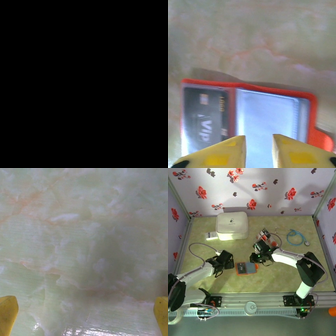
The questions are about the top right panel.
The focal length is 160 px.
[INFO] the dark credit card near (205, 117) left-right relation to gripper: left
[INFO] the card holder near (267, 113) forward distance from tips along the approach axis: 5 cm
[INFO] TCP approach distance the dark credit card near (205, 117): 7 cm
